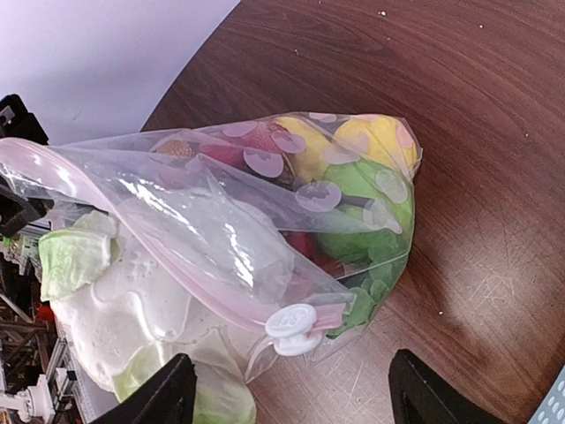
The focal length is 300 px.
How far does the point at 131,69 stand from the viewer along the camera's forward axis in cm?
54.9

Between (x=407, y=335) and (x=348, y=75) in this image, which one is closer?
(x=407, y=335)

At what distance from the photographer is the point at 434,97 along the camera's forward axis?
0.922 feet

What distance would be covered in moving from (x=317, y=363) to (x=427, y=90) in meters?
0.315

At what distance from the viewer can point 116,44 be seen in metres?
0.494

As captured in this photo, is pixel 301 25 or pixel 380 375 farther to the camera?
pixel 301 25

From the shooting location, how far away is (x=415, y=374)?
71mm

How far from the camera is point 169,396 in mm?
72

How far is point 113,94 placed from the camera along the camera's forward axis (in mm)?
564

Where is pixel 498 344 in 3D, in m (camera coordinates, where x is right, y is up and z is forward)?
(0.184, -0.117, 0.198)

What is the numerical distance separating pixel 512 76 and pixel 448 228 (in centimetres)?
18.5

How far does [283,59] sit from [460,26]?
10.18 inches

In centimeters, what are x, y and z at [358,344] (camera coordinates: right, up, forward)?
(7.0, -13.0, 26.6)

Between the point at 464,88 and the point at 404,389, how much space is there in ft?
1.001

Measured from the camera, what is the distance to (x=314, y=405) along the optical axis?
0.270 meters

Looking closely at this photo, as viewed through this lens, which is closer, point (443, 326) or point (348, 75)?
point (443, 326)

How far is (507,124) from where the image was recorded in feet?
0.765
